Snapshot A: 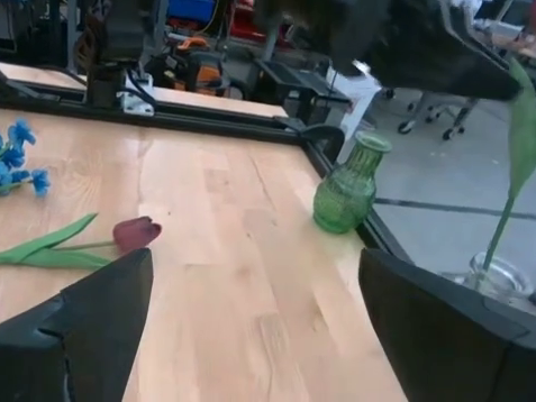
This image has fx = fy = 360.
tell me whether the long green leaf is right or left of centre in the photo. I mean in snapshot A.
Left
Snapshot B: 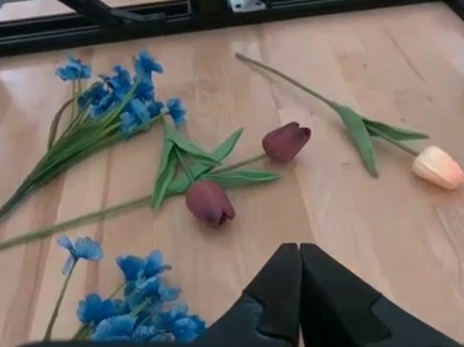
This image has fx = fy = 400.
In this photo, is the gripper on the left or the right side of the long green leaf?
Left
